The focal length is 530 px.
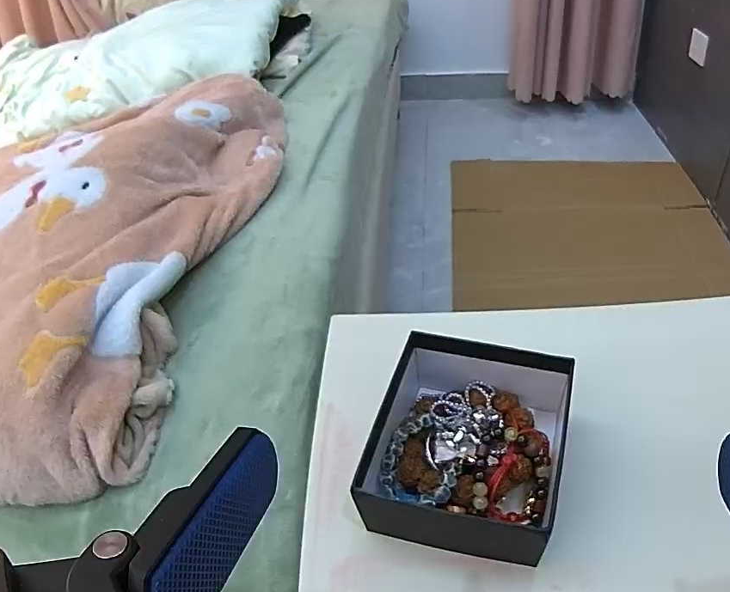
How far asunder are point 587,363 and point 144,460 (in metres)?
0.332

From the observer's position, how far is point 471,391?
337mm

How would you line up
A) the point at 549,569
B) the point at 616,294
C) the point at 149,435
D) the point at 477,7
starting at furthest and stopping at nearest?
the point at 477,7
the point at 616,294
the point at 149,435
the point at 549,569

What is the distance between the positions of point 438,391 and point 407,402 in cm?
3.1

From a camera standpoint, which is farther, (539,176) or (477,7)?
(477,7)

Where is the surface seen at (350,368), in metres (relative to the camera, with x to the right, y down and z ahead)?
(-0.012, 0.053, 0.390)

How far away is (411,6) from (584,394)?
1545 mm

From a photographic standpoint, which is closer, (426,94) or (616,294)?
(616,294)

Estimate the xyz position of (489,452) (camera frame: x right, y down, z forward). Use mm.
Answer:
(67, 89, 283)

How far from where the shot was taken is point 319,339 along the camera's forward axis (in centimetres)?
43.5

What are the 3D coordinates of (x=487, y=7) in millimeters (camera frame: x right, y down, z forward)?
(351, -933, 1497)

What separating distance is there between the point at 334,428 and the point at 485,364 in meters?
0.112

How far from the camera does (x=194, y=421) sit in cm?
37.5

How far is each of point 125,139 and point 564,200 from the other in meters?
1.037

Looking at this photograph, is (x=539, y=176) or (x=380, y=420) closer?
(x=380, y=420)

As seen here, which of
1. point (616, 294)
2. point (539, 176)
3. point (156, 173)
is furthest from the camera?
point (539, 176)

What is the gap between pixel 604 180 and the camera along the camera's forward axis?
1283mm

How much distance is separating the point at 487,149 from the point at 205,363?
1.238 metres

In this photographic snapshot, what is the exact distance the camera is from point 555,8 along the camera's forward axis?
52.09 inches

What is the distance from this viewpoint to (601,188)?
1256mm

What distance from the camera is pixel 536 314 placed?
0.403 meters

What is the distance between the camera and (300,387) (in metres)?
0.394

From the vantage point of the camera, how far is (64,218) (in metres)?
0.461
